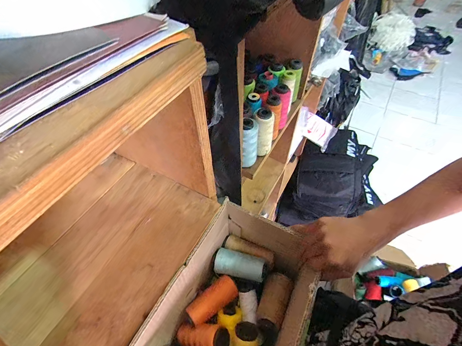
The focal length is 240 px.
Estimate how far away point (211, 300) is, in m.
0.460
